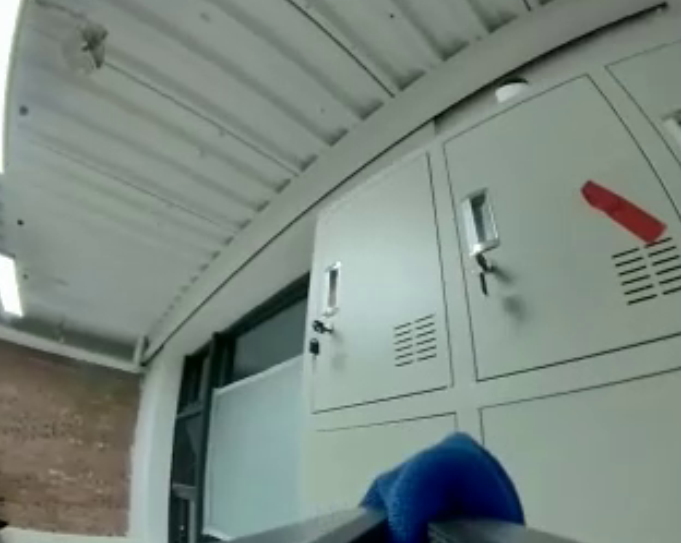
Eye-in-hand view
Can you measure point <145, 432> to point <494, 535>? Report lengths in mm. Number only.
4337

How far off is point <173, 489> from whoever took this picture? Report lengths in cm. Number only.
285

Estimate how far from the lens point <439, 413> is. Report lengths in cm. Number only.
34

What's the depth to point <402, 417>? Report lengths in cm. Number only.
37

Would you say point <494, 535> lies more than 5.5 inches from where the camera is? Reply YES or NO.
NO

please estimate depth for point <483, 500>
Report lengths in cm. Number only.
8

